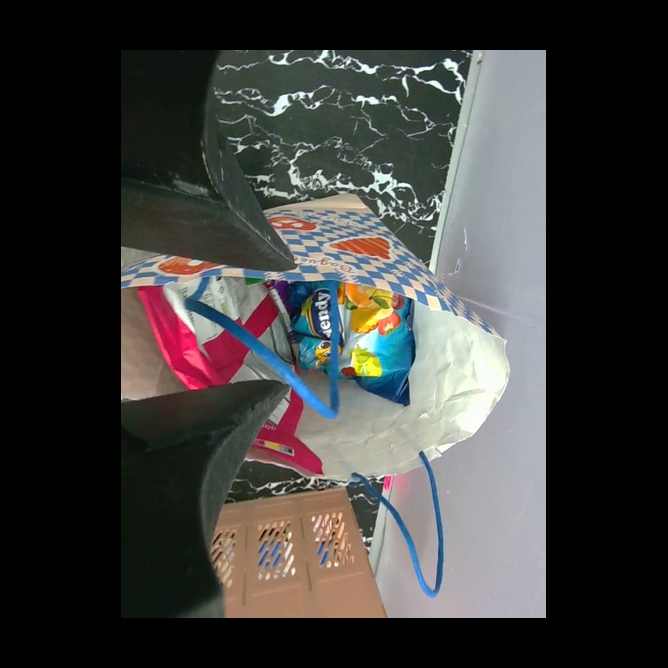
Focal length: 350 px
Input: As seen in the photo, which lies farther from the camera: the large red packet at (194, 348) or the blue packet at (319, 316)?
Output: I think the blue packet.
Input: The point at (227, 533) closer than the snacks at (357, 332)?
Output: No.
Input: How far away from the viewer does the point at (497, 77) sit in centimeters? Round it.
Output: 42 cm from the camera.
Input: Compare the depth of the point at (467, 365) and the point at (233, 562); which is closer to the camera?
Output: The point at (467, 365) is closer.
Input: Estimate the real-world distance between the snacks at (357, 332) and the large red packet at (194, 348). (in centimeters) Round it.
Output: Close to 19 cm.
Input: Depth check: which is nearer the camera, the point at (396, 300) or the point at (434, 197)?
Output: It's the point at (396, 300).
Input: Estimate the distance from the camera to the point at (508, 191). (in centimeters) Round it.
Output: Around 39 cm.
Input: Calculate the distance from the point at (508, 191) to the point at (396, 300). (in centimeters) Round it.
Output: Roughly 19 cm.
